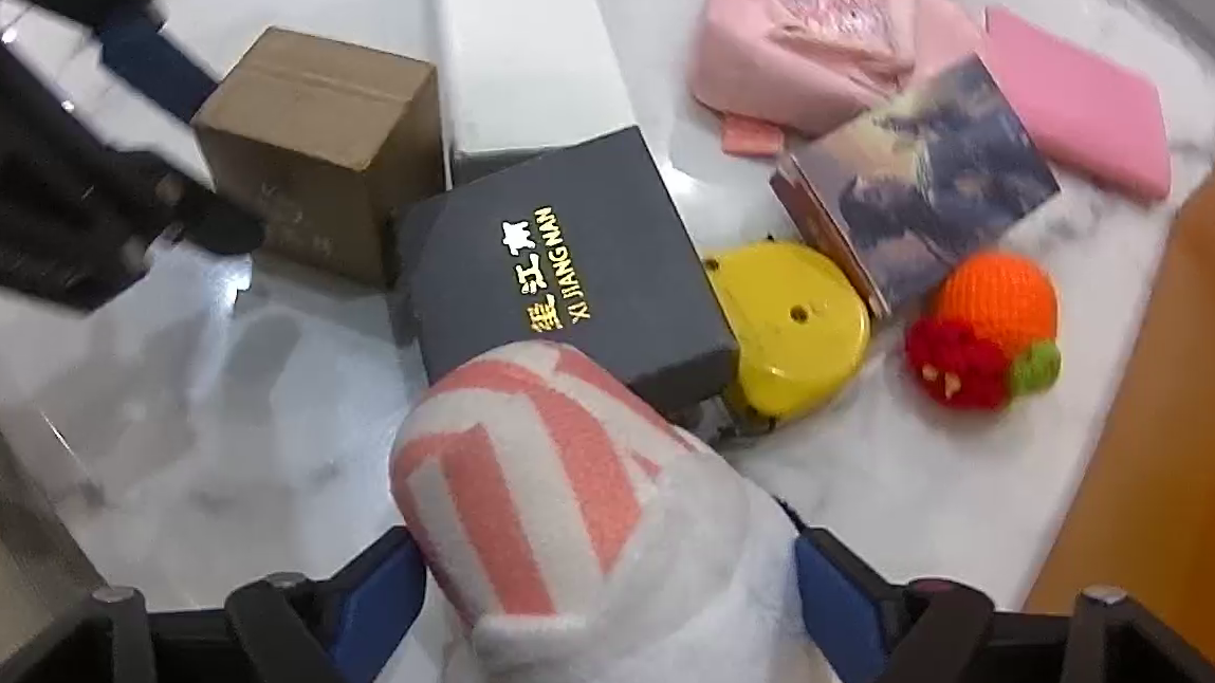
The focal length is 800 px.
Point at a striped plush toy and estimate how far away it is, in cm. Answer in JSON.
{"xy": [562, 491], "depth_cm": 11.6}
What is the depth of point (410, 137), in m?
0.205
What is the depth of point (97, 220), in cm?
13.1
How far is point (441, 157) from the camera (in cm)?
22.8
